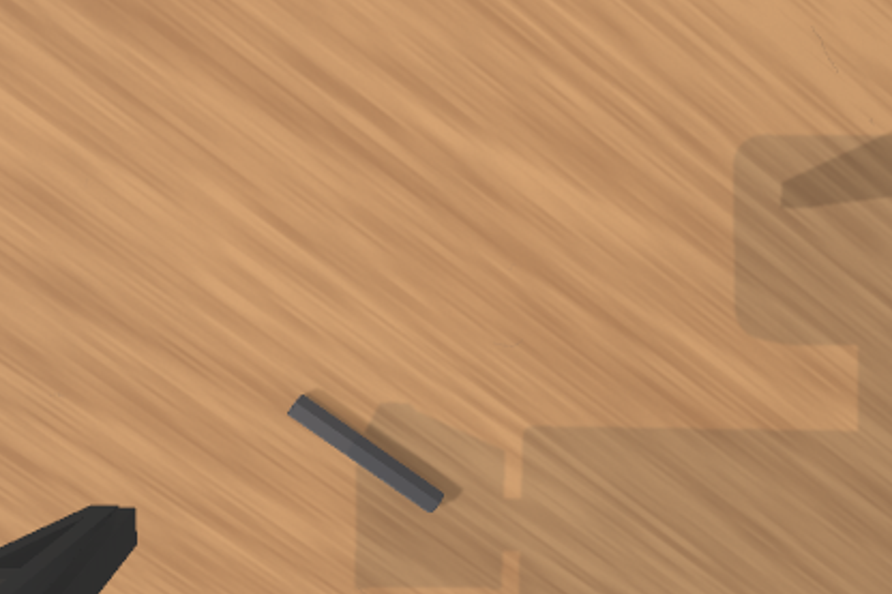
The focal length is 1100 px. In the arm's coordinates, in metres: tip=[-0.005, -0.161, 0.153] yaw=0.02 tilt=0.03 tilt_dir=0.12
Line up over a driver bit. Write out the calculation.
Driver bit: at (365, 453)
Going straight down, the gripper lands at: (517, 318)
Offset right in the image: about -0.032 m
Offset up in the image: about -0.029 m
Image right, in the arm's axes = (cos(yaw), sin(yaw)) = (cos(0.02), sin(0.02)) = (1.000, 0.020)
Image up, in the arm's axes = (-sin(yaw), cos(yaw)) = (-0.020, 1.000)
Move = offset right * image right + offset up * image up = -0.032 * (1.000, 0.020) + (-0.029) * (-0.020, 1.000) = (-0.031, -0.030) m
Target = tip + move = (-0.005, -0.161) + (-0.031, -0.030) = (-0.036, -0.191) m
Length of the move = sqrt((-0.031)^2 + (-0.030)^2) = 0.043 m
Lined up before moving (within 0.02 m)? 0.043 >= 0.02, so no
